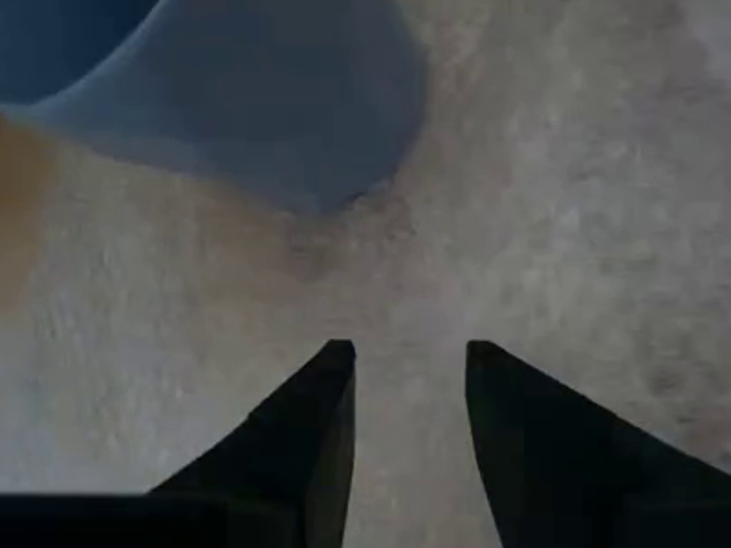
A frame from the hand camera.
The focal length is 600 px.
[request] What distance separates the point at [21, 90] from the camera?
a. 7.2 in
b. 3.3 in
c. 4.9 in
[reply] c
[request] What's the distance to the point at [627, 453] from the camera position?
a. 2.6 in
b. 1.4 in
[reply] a
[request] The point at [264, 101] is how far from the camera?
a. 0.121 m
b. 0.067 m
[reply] a
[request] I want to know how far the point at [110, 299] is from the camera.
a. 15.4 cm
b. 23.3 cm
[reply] b
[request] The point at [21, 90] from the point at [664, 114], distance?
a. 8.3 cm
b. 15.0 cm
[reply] b
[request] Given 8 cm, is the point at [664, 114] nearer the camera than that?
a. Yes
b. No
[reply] b
